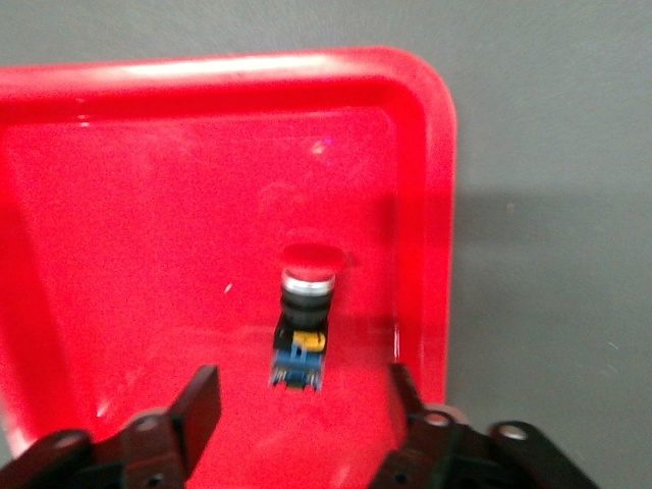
> Relative to where the hand is now, is the red tray at (159, 180) left or right? Tell me briefly.
From what I can see, left.
> Along the gripper's axis, how far is the red tray at (159, 180) ahead of the jaws? Tell me briefly.
Roughly 6.6 cm ahead of the tips.
> In the gripper frame, how far must I translate up or down so I'm aligned with the red tray at (159, 180)? Answer in a sentence.
The red tray at (159, 180) is 9.5 cm up.
